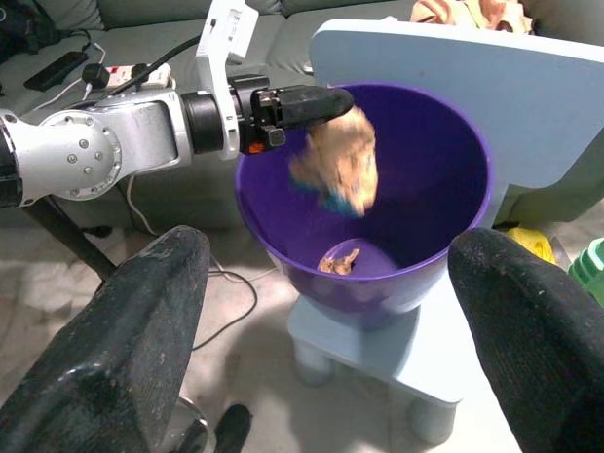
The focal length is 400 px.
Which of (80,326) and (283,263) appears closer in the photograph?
(80,326)

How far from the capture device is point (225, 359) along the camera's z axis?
886 mm

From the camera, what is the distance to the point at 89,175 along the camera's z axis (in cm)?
24.6

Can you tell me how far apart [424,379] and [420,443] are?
26.9 centimetres

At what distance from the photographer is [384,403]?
31.21 inches

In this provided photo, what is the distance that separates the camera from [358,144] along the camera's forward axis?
1.207 feet

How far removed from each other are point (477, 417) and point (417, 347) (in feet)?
0.99

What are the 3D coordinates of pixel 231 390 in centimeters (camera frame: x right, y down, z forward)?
(-15.2, 35.2, 85.2)

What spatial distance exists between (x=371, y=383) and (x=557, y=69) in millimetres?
648

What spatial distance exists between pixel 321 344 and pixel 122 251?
0.65 metres

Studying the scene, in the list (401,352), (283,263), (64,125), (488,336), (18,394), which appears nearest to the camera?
(18,394)

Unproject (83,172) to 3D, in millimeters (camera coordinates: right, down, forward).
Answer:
(-135, -33, 242)

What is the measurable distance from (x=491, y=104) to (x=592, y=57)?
4.04 inches

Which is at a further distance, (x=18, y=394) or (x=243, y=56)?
(x=243, y=56)

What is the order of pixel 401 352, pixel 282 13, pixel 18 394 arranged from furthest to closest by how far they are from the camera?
pixel 282 13, pixel 401 352, pixel 18 394

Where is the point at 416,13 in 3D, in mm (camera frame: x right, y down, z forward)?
(231, -432, 789)

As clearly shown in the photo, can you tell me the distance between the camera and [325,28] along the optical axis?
1.611 ft

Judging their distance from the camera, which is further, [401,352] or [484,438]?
[484,438]

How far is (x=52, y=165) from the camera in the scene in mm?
228

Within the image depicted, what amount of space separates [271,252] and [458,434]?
621mm

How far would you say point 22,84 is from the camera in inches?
36.36

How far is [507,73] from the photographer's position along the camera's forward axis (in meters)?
0.43

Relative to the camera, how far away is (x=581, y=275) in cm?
78.0
